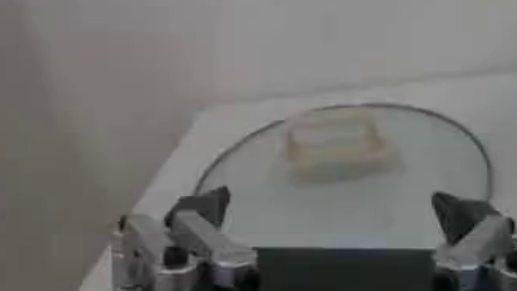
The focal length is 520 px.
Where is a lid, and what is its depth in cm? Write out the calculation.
Pixel: (332, 177)
Endpoints: (204, 176), (490, 176)
Size in pixels = 490 - 204 = 286 px
Real size ~ 29.0 cm
Distance from the camera = focal length * real size / size in pixels = 520 * 29.0 / 286 = 52.7 cm
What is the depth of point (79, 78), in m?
0.750
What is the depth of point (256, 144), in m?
0.601
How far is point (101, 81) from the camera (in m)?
0.747
